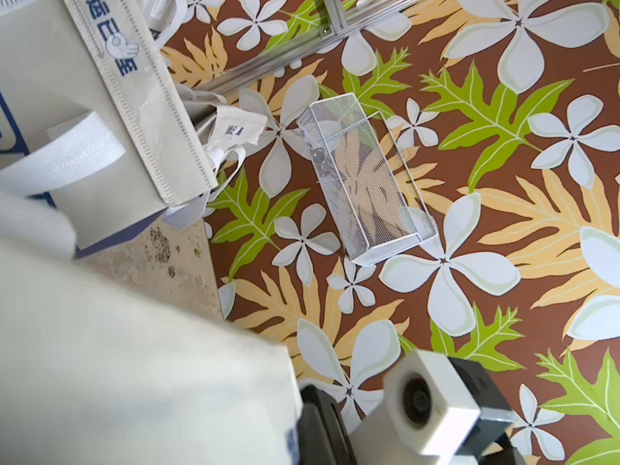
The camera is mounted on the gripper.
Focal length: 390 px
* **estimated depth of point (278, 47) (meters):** 0.839
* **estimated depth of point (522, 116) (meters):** 0.703
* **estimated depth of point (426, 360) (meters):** 0.154
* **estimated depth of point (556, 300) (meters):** 0.648
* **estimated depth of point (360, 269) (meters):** 0.750
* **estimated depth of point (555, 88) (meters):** 0.692
